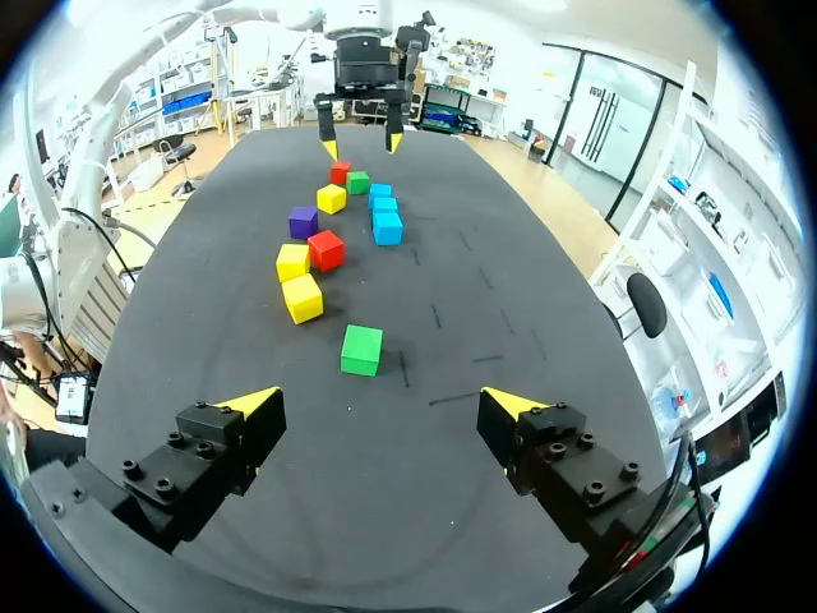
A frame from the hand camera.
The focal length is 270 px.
nearer to lens (the red cube located at 327,249 / the green cube located at 361,341) = The green cube
the green cube located at 361,341 grip opening = 0.030 meters
width of the yellow cube located at 301,293 = 0.032 meters
depth reading for the yellow cube located at 301,293 = 0.234 meters
